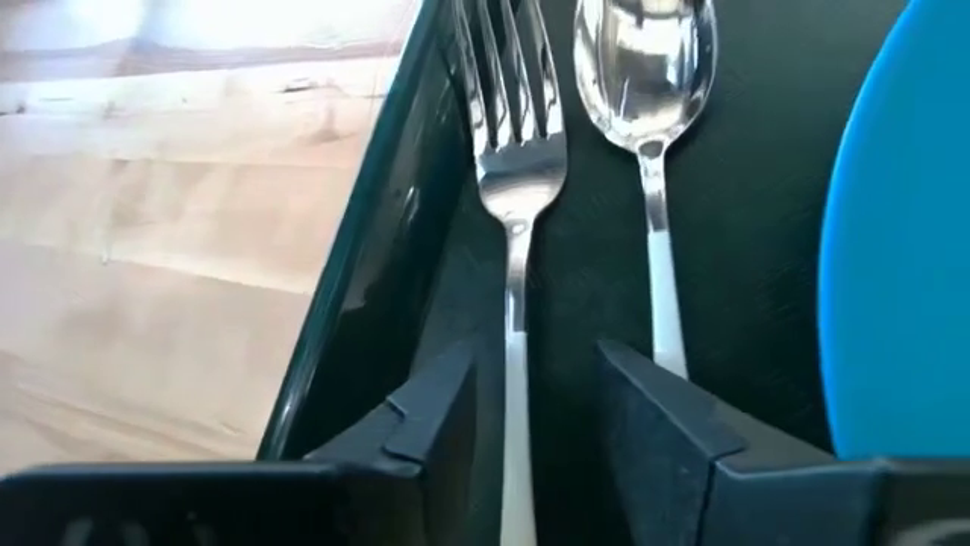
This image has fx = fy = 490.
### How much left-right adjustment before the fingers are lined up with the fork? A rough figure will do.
Should be 3 millimeters to the left.

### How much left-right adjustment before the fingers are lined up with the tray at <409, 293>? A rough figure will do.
Should be 33 millimeters to the left.

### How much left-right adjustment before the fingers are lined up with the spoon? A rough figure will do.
Should be 28 millimeters to the right.

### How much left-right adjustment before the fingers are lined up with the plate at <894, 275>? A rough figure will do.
Should be 63 millimeters to the right.

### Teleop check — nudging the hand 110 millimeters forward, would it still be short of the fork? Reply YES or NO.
NO.

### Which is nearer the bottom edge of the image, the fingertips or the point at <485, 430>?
The point at <485, 430> is nearer the bottom of the image than the fingertips.

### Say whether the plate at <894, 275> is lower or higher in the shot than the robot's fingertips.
In the shot, the plate at <894, 275> appears higher than the robot's fingertips.

